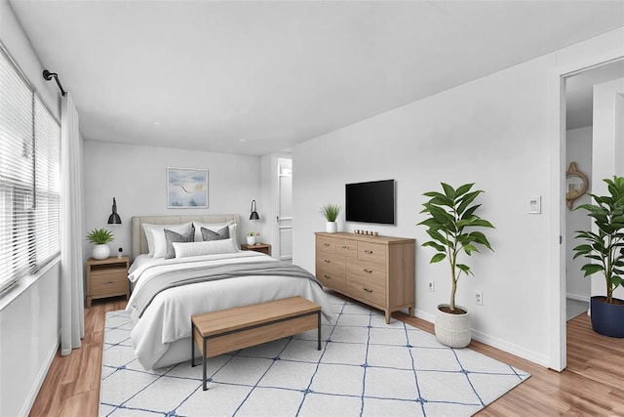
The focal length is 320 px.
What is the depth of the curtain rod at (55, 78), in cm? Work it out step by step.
Edge pixels: (42, 70), (67, 93)
Real size ≈ 26.0 cm
Apparent size = √((67 − 42)² + (93 − 70)²) = 34 px
Distance = focal length × real size ÷ apparent size = 320 × 26.0 ÷ 34 = 244.7 cm
